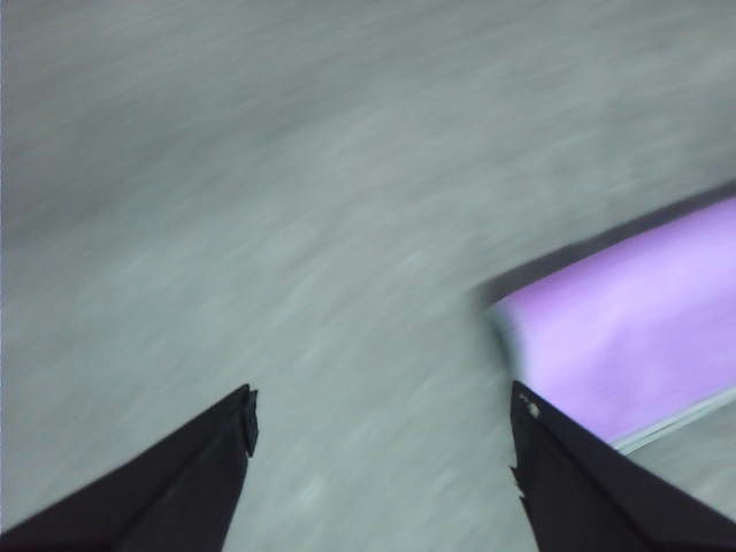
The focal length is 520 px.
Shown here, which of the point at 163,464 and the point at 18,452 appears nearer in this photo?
the point at 163,464

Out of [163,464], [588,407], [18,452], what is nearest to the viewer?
[163,464]

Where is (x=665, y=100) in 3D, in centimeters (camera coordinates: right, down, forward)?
(17.3, -10.7, 32.3)

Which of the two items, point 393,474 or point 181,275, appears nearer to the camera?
point 181,275

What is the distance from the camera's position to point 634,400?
1.030 feet

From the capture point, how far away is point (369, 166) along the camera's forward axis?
0.947 ft

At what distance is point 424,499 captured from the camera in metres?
0.306

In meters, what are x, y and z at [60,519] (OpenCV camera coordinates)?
(-0.045, 0.034, 0.072)

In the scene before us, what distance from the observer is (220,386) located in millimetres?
280

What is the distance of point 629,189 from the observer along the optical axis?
321 mm

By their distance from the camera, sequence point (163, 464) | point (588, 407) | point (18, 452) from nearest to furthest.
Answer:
point (163, 464) → point (18, 452) → point (588, 407)

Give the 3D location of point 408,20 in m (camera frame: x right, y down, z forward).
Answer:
(0.014, -0.141, 0.289)

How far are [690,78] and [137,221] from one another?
334 millimetres

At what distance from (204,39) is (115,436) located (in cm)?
20.9

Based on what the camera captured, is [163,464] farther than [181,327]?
No

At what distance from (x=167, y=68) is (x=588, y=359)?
0.904 feet

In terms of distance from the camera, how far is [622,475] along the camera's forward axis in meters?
0.086

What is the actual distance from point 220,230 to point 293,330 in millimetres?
66

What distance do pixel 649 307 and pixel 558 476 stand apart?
0.794 feet

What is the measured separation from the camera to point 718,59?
0.328m

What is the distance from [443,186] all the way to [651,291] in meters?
0.135

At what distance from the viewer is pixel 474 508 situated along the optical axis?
1.023 feet

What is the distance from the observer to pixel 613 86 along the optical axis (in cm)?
31.5
